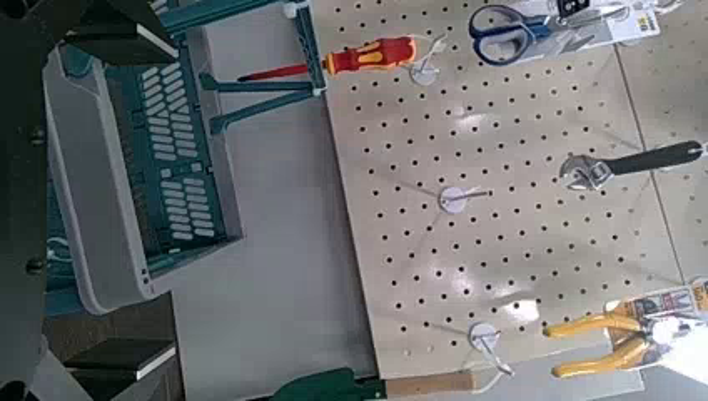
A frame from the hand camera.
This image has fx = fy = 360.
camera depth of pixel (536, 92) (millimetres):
480
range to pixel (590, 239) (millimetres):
459
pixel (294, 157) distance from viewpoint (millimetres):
503
